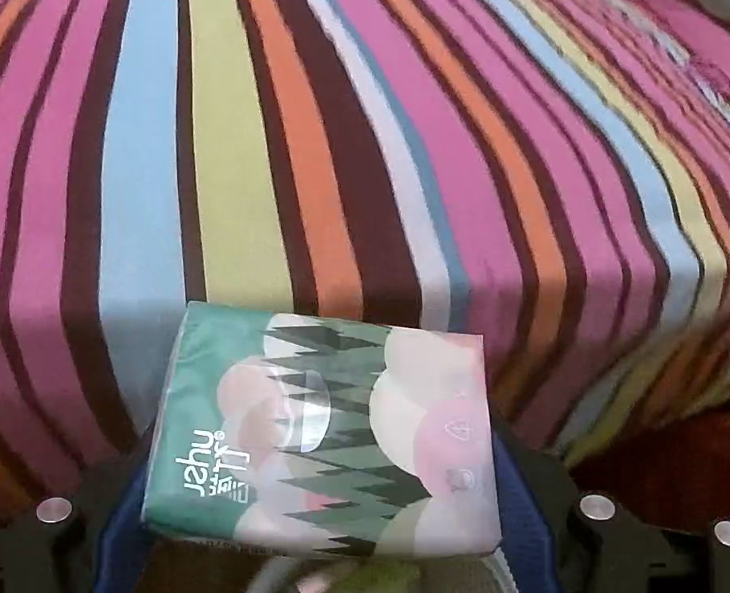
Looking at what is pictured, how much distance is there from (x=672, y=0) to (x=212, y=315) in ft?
2.338

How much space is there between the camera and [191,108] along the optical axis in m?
0.197

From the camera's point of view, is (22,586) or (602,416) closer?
(22,586)

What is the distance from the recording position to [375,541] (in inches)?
3.25

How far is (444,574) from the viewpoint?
0.441 m

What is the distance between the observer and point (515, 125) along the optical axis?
0.245m

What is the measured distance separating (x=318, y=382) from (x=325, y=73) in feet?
0.612

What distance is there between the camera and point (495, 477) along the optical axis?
92mm

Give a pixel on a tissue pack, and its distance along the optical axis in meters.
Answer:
(326,434), 0.091 meters

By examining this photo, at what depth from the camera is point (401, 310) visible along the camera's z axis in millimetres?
188

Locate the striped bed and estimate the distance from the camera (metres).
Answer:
[245, 93], 0.210 metres

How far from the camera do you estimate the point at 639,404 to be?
35.1 centimetres

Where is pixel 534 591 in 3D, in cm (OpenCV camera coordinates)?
(2.8, 4.7, 6.6)

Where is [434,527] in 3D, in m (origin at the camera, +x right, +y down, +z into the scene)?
(0.014, 0.043, 0.085)

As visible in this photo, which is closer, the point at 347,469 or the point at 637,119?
the point at 347,469

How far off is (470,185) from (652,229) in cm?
12.1

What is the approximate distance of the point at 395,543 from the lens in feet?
0.273

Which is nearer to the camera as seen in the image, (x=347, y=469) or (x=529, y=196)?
(x=347, y=469)

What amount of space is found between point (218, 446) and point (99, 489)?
0.024 metres
